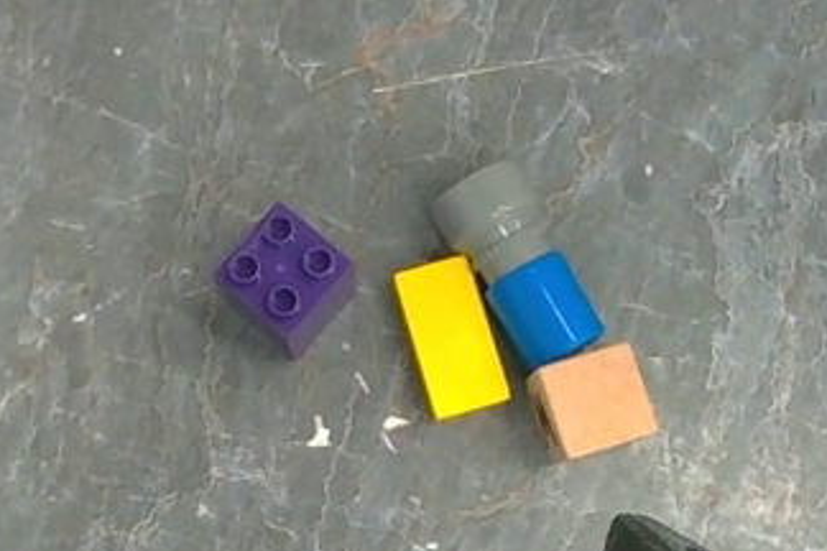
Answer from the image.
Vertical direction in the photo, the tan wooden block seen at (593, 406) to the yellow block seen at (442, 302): up.
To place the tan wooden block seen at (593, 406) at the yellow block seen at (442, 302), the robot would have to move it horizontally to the left in the image.
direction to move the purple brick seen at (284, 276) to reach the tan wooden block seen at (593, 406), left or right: right
